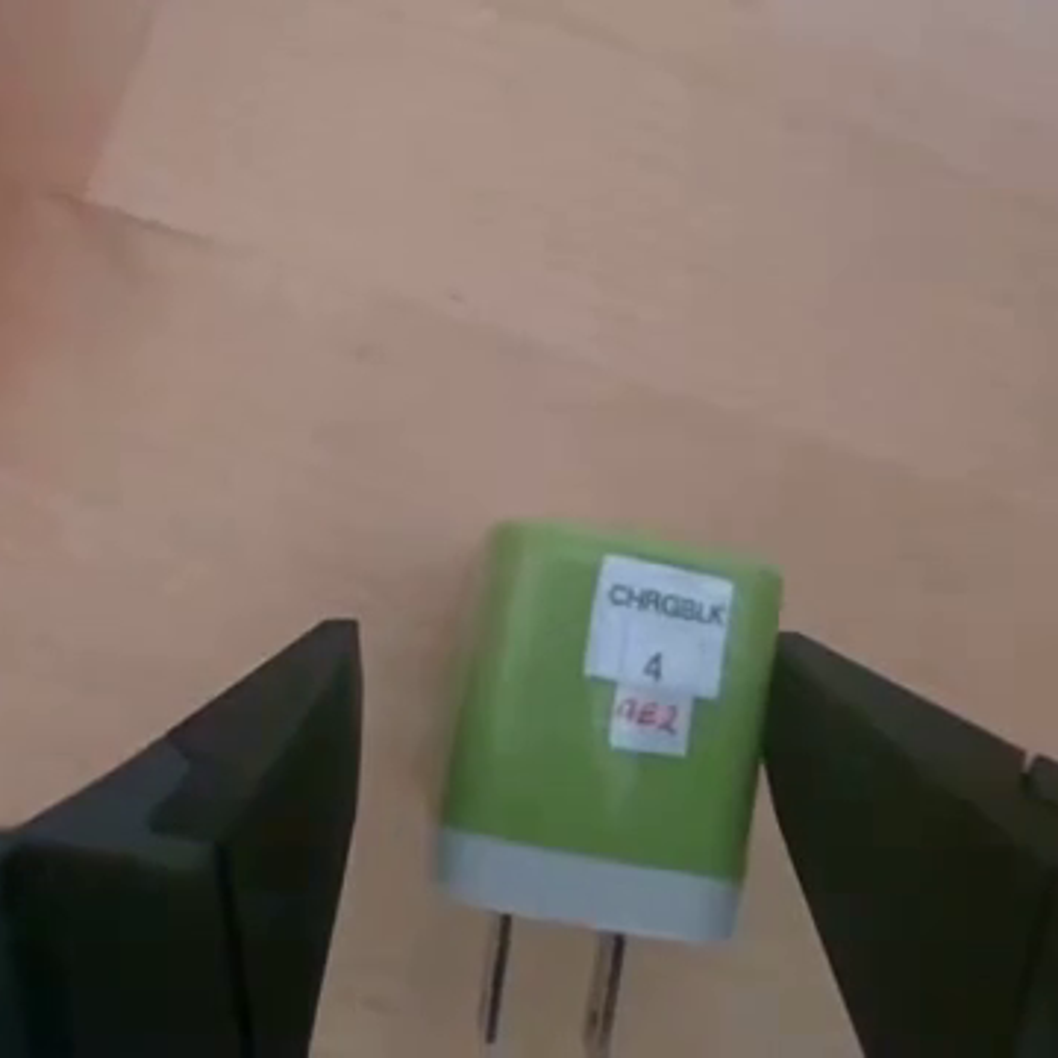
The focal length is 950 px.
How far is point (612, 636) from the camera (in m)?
0.093
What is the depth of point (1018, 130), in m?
0.141
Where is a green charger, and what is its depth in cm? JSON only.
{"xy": [618, 677], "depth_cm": 9.3}
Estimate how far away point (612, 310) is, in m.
0.130
